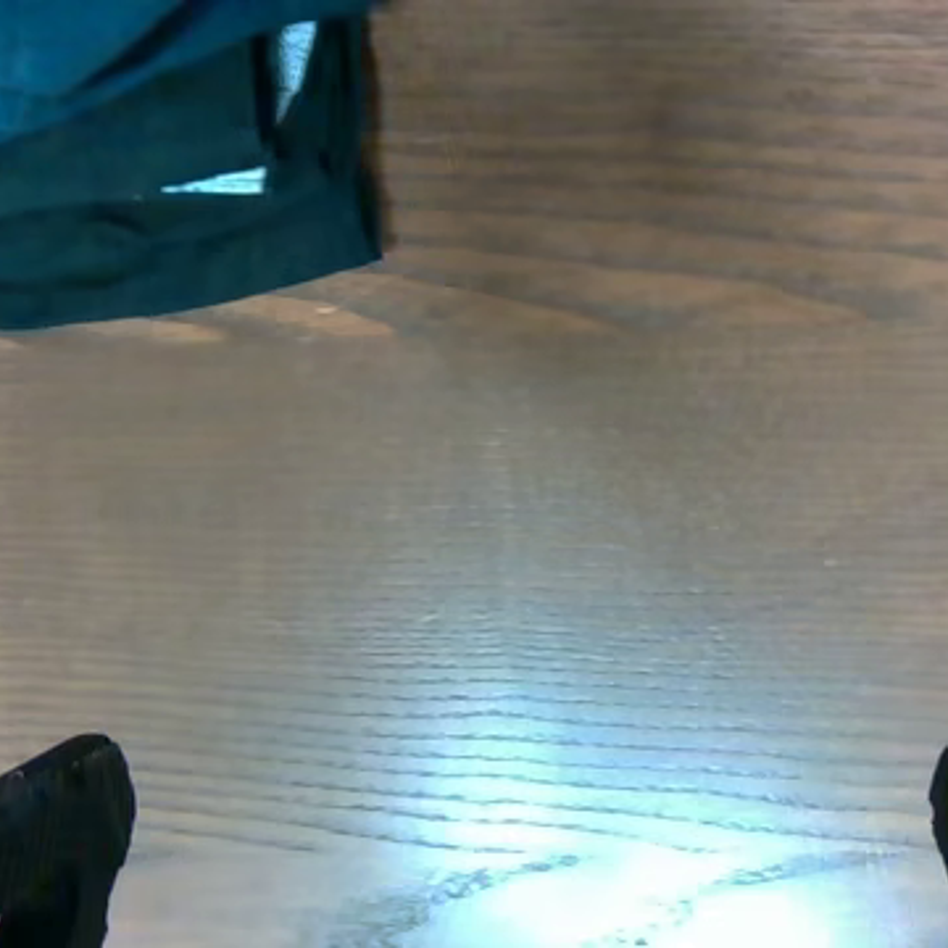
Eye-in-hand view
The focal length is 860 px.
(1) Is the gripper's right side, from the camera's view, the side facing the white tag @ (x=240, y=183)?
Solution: no
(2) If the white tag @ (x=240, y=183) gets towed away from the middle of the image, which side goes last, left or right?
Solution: right
